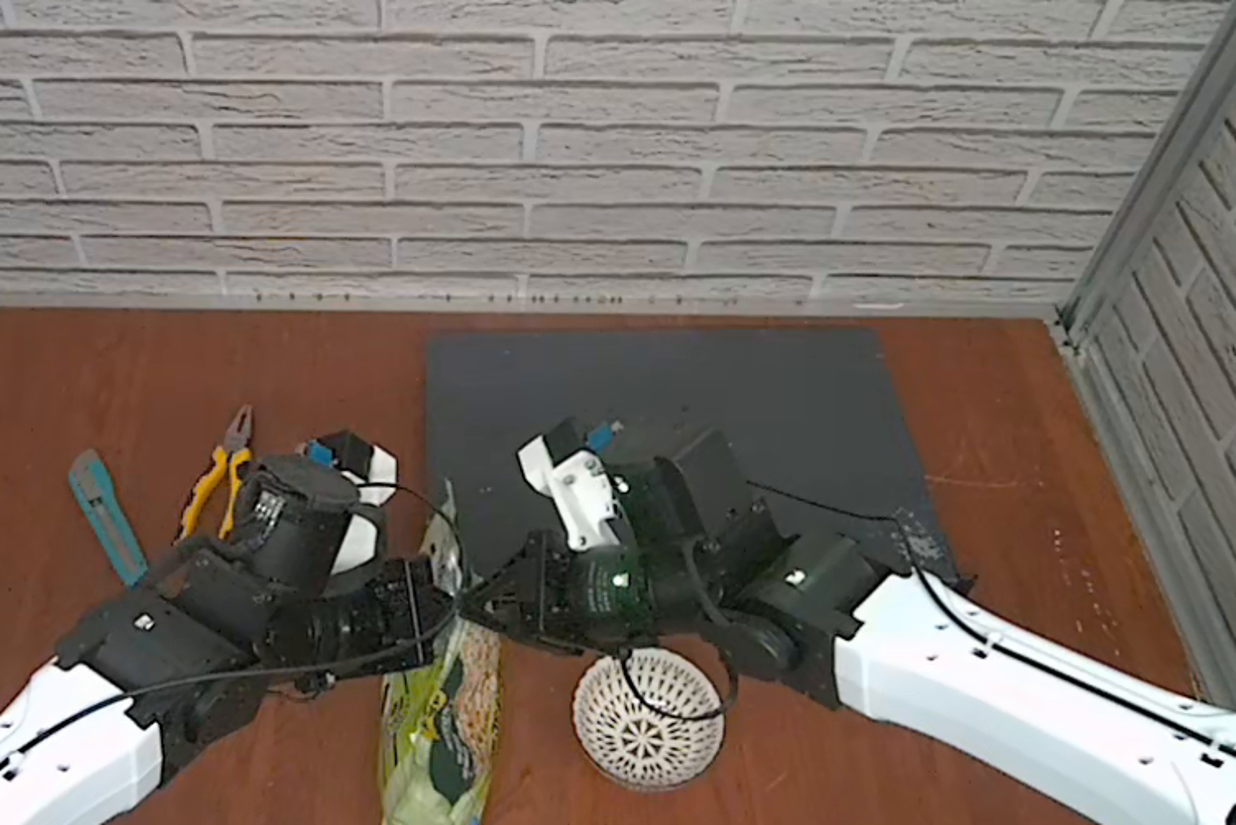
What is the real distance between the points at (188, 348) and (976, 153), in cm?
78.7
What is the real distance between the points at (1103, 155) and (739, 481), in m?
0.734
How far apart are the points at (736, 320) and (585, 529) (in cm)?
57.3
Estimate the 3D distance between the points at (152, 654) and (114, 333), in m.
0.719
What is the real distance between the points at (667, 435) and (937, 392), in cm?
67.1
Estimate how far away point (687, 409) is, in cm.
110.4
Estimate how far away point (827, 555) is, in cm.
61.7
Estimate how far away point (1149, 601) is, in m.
1.013
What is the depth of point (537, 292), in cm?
126.9
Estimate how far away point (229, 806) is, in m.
0.907
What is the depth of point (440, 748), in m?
0.774
